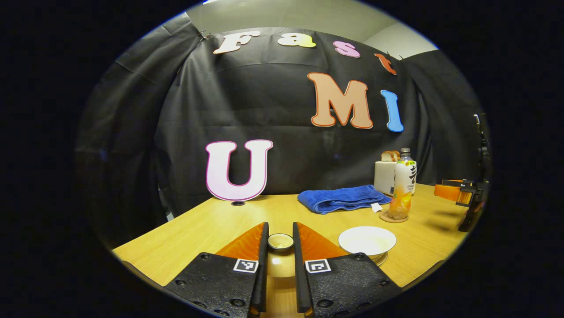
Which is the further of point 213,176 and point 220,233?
point 213,176

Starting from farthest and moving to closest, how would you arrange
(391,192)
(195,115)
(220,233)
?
(195,115) > (391,192) > (220,233)

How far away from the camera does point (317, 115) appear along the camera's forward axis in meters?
0.567

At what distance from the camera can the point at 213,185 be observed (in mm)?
501

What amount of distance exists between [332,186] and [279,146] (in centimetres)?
32.0

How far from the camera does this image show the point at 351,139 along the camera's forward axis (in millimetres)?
588

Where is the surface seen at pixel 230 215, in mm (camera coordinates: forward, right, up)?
(352, -143, -176)

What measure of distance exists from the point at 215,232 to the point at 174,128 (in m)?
0.530

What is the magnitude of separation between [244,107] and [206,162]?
32.0 centimetres

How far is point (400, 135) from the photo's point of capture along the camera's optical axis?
1.894 ft

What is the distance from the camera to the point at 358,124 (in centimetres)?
57.4

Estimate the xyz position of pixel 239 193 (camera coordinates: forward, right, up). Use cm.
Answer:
(51.8, -16.1, -14.7)

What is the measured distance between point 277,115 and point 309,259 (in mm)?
583

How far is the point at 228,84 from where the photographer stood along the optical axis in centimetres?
54.9

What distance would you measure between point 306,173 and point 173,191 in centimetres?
61.3

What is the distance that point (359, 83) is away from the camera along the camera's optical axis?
1.813 ft

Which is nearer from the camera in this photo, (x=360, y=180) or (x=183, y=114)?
(x=183, y=114)

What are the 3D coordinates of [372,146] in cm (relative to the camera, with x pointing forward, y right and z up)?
(59.3, 45.5, 7.8)

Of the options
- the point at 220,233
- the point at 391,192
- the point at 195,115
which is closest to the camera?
the point at 220,233

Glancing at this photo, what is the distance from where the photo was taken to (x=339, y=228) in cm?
27.5

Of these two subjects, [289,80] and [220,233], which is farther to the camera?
[289,80]

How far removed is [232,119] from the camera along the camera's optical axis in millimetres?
568

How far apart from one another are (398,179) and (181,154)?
0.752 meters
